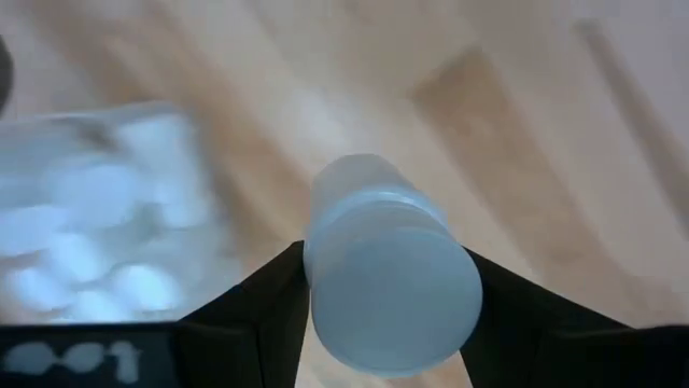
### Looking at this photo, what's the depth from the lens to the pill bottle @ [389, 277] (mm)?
72mm

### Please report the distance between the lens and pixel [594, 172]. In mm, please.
213mm

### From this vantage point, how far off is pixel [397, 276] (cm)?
7.2cm

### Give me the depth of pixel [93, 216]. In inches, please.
7.7in

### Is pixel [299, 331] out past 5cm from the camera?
yes

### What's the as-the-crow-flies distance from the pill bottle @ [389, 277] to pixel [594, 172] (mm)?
204mm

